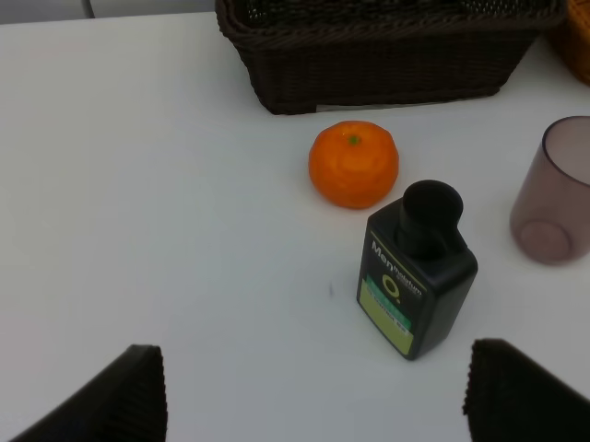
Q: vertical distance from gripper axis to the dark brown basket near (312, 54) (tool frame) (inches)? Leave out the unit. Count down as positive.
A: -0.9
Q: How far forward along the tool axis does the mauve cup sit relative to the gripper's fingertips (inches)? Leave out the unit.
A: 10.2
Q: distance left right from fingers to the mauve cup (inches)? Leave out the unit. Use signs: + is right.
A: 6.7
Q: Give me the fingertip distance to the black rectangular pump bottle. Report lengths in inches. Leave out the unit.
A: 7.9
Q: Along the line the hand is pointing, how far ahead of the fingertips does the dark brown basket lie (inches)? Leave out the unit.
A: 15.3
